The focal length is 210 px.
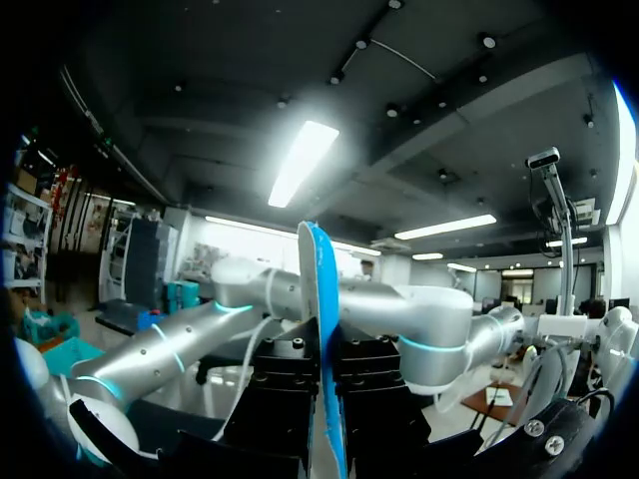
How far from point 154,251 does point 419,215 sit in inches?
167.84

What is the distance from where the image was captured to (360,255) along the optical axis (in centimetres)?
536.1

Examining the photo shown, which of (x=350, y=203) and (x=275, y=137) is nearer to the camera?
(x=275, y=137)

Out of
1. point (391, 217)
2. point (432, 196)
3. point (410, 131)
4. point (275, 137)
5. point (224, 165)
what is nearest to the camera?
point (410, 131)

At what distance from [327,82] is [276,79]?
0.561 meters

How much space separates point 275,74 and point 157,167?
3.279 m

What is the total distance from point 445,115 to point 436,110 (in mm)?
153

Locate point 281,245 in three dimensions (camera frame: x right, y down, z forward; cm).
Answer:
(-112.7, 1.5, 521.7)

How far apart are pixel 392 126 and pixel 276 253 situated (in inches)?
155.74

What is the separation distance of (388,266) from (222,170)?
4625 mm

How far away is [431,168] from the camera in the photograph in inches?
105.26

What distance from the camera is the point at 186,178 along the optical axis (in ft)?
13.547

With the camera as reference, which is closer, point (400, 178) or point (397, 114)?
point (397, 114)

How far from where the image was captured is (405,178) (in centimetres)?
286.5

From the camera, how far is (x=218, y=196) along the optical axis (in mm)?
4761

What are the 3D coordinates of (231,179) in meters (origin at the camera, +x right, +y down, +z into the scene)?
(-2.014, -1.406, 4.007)

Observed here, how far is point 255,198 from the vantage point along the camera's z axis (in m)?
4.999

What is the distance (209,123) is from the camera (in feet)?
6.908

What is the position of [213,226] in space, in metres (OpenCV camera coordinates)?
(-2.943, -0.505, 4.937)

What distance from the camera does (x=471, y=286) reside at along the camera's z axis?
488.6cm

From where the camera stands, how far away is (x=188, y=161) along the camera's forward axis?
340.9 cm

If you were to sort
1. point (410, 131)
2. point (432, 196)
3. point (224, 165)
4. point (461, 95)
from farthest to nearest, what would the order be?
point (224, 165), point (432, 196), point (410, 131), point (461, 95)
